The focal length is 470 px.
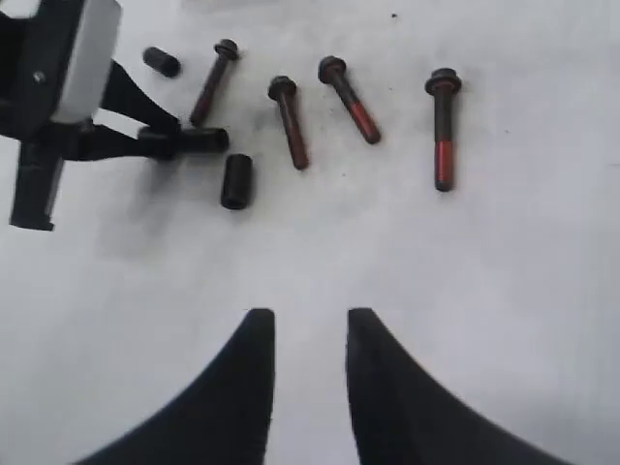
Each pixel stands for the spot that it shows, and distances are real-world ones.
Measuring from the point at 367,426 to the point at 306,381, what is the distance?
15.4cm

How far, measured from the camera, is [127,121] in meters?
0.401

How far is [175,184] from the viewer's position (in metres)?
0.344

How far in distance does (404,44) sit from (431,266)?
0.157 metres

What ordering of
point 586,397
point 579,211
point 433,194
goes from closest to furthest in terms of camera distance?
1. point 586,397
2. point 579,211
3. point 433,194

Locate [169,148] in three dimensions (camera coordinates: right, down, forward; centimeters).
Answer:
(-10.4, -4.6, 35.0)

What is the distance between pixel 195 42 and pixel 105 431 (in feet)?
1.007

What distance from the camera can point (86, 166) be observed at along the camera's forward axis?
0.396m

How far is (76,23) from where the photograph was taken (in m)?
0.209

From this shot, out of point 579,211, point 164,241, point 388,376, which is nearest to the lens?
point 388,376

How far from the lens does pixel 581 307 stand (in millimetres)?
206

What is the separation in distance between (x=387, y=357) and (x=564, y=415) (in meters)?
0.143

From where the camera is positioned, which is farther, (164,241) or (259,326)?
(164,241)

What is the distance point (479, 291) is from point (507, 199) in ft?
0.164

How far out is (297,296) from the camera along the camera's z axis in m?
0.263

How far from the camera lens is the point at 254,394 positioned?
8.6cm

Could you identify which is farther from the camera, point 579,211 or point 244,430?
point 579,211

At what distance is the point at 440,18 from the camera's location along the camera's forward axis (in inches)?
12.31

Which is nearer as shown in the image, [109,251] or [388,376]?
[388,376]

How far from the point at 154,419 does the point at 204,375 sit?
0.015 metres

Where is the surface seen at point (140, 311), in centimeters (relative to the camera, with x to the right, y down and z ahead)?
(-10.8, 6.3, 30.4)

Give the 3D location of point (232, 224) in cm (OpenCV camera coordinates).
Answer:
(-5.0, 0.8, 30.5)

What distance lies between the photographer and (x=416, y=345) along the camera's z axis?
0.744 feet
